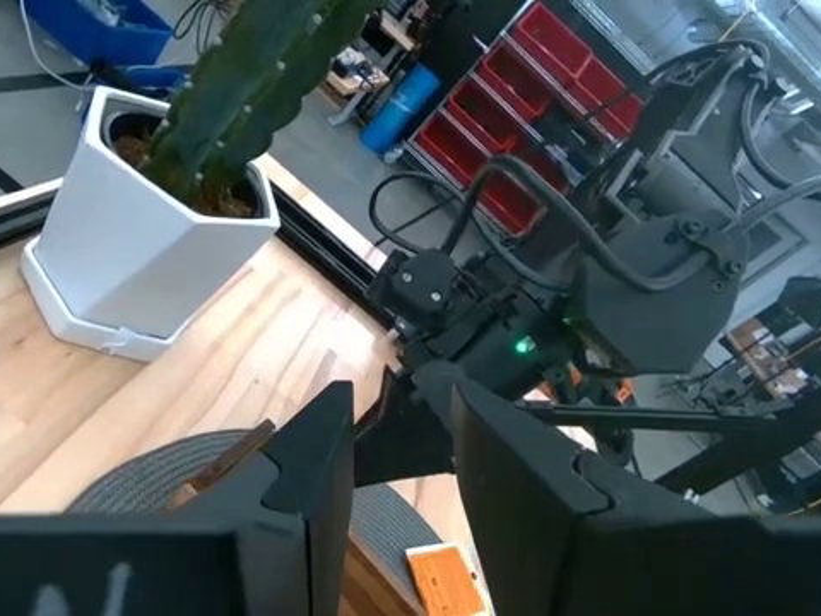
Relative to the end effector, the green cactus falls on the left.
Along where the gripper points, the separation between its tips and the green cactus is 9 inches.
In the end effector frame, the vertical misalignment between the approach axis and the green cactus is 3 inches up.
